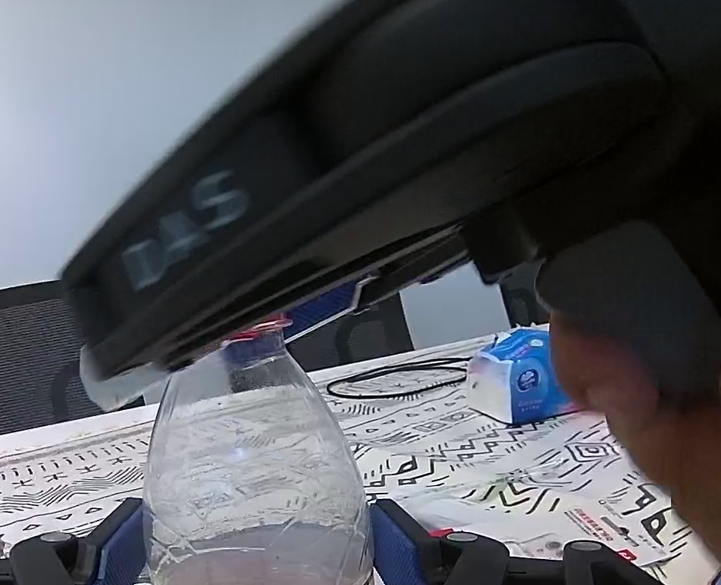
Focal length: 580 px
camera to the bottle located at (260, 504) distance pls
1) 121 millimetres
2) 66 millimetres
1) 121 millimetres
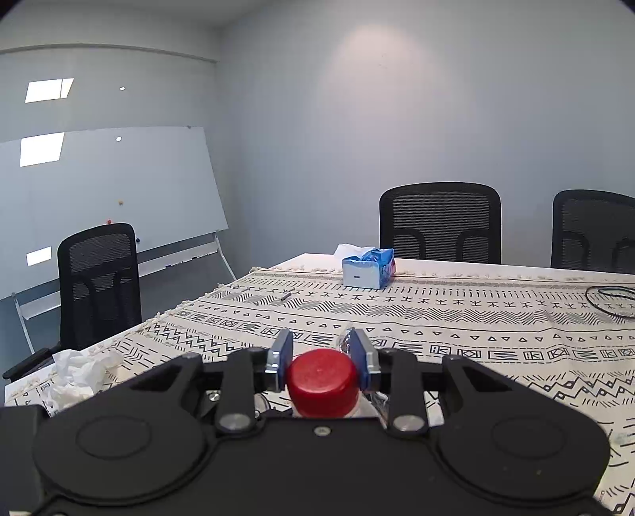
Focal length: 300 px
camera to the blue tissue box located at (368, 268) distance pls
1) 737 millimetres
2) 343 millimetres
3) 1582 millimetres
1) 737 millimetres
